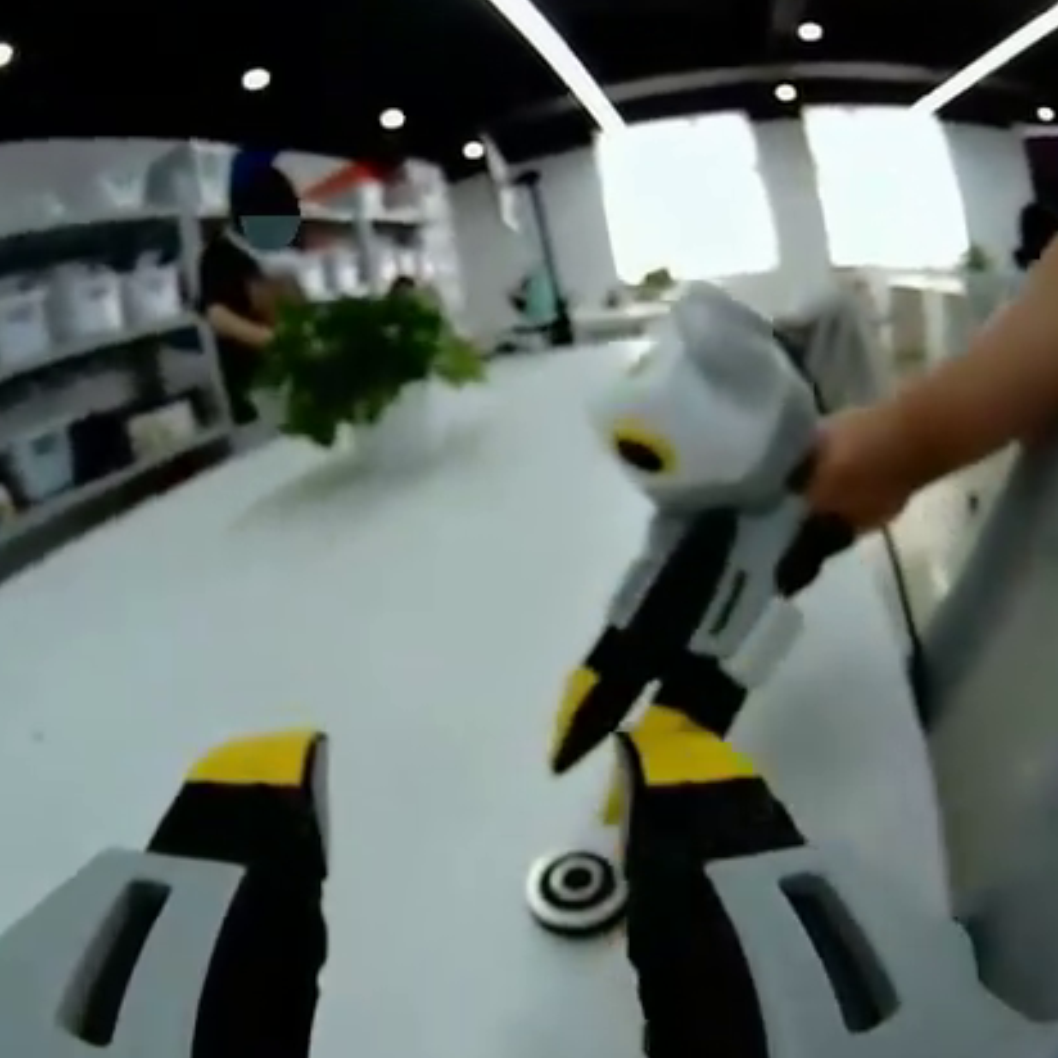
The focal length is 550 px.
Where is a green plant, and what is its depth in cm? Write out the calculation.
Pixel: (345, 355)
Opposite edges: (274, 389), (441, 317)
Size in pixels = √((441 - 274)² + (389 - 317)²) = 182 px
True size ≈ 26.8 cm
Distance from the camera = focal length · true size / size in pixels = 550 · 26.8 / 182 = 81.0 cm
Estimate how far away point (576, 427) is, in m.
0.867
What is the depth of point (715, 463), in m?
0.175
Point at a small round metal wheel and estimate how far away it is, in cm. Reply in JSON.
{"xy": [573, 887], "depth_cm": 16.6}
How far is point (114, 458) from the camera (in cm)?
198.9
